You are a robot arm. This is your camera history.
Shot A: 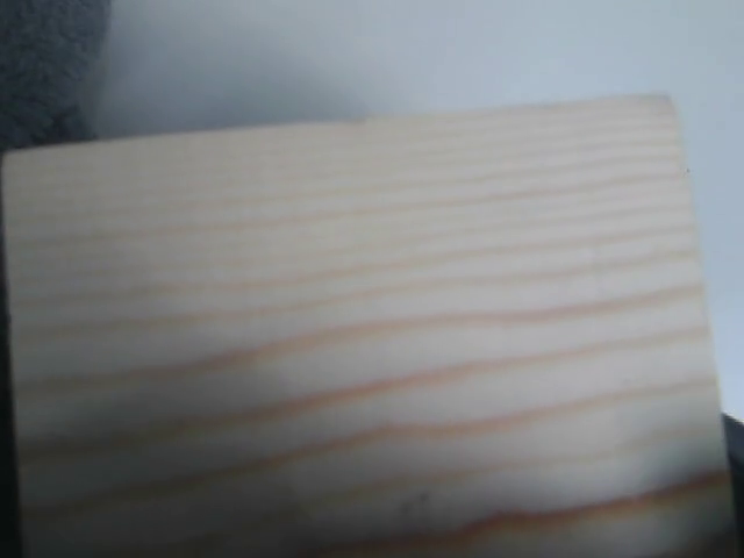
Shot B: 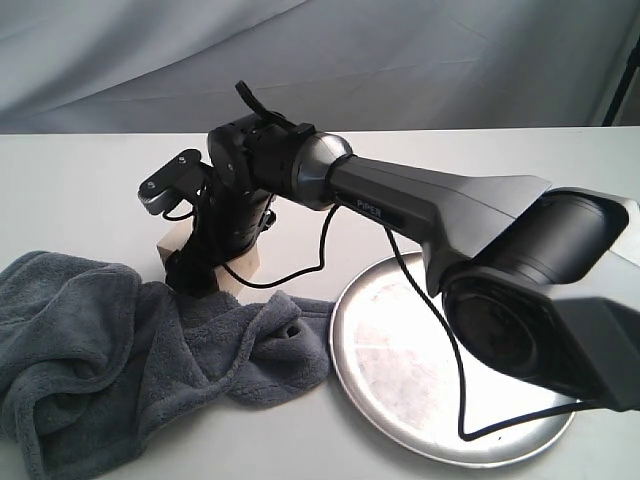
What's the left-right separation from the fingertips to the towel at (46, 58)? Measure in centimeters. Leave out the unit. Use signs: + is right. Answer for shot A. -6
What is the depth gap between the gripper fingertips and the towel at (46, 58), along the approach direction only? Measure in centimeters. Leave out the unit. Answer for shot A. 2
